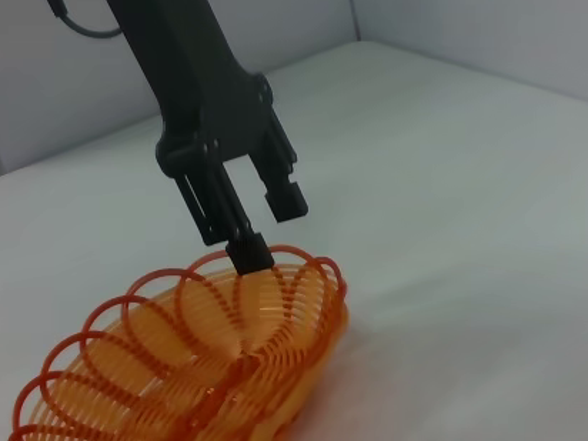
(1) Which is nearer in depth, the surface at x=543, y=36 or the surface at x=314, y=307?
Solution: The surface at x=314, y=307.
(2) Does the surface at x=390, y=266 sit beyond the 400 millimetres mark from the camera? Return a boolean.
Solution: True
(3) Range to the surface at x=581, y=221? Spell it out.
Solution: Five hundred three millimetres.
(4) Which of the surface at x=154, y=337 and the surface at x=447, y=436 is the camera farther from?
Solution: The surface at x=154, y=337.
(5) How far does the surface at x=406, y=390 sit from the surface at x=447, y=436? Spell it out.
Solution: Thirty-eight millimetres.
